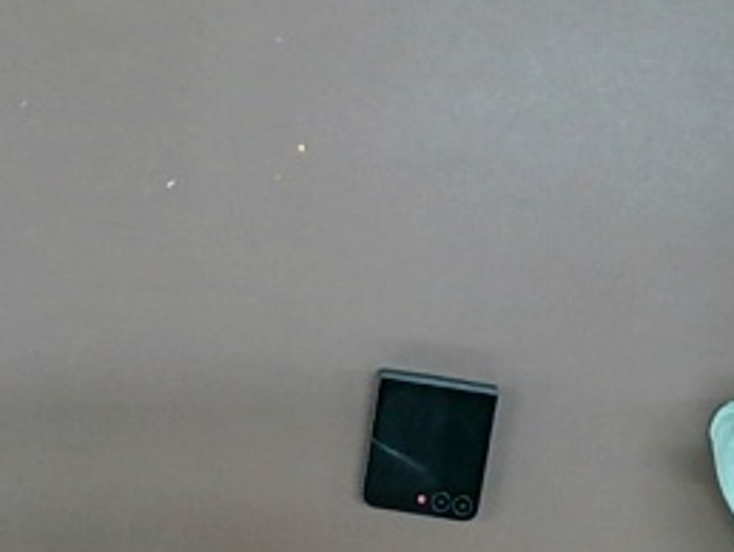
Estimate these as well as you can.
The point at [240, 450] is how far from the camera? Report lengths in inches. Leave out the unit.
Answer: 26.3
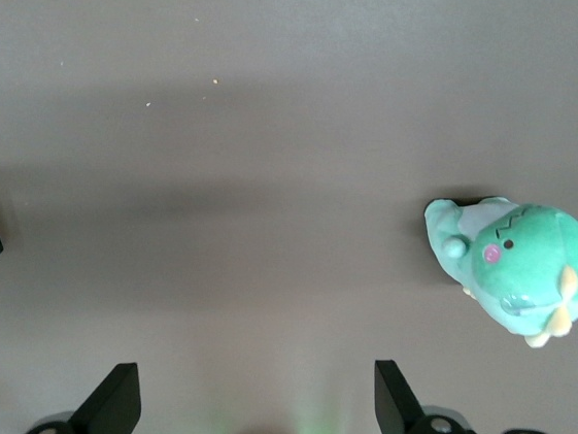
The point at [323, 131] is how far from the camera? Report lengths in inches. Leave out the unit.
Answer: 18.1
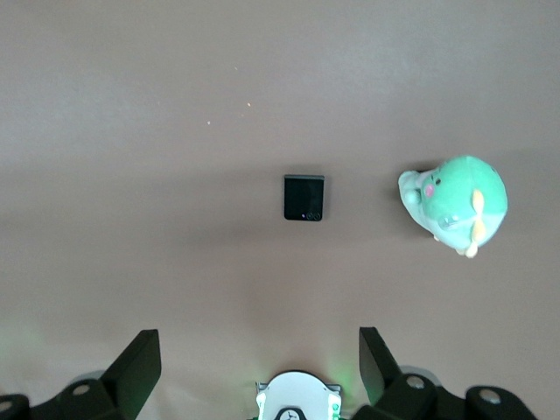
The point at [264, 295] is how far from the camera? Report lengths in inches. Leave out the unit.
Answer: 27.4
